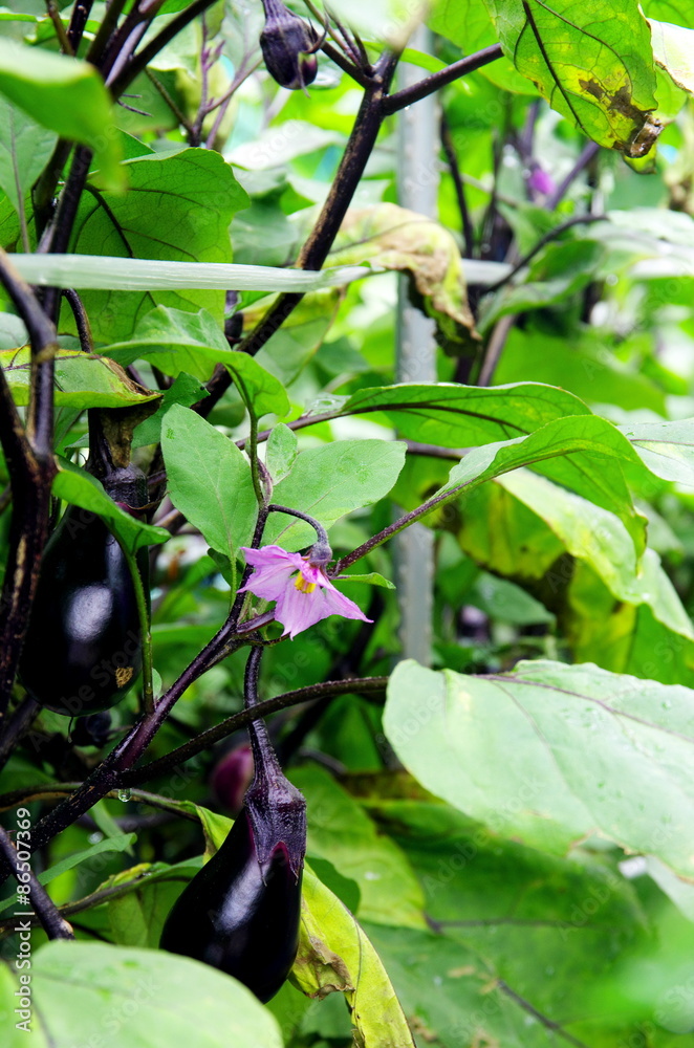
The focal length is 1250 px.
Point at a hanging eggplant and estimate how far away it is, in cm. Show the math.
Location: (248, 885)
Edge pixels: (230, 973), (263, 723)
Span in pixels = sqrt((263 - 230)^2 + (973 - 723)^2) = 252 px
Real span: about 8.8 cm
Depth = focal length * real span / span in pixels = 1250 * 8.8 / 252 = 43.7 cm
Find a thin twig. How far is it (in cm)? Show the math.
Location: (245, 719)
Edge pixels: (120, 778), (386, 677)
Span in pixels = sqrt((386 - 120)^2 + (778 - 677)^2) = 285 px
Real span: about 10.2 cm
Depth = focal length * real span / span in pixels = 1250 * 10.2 / 285 = 44.7 cm
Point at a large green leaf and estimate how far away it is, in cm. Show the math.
Location: (465, 410)
Edge pixels: (340, 410), (589, 410)
Span in pixels = 589 - 340 = 249 px
Real span: about 10.9 cm
Depth = focal length * real span / span in pixels = 1250 * 10.9 / 249 = 54.7 cm
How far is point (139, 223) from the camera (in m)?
0.509
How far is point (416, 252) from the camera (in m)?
0.690
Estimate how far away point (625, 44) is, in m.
0.489
